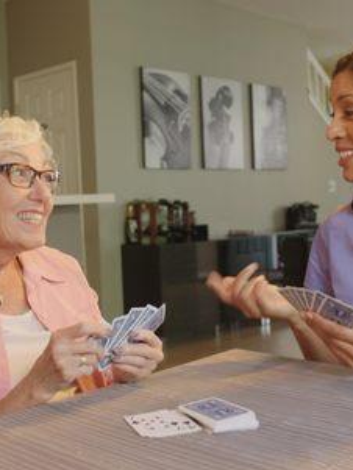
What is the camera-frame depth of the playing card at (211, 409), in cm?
120.1
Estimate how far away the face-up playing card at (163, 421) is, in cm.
117.2
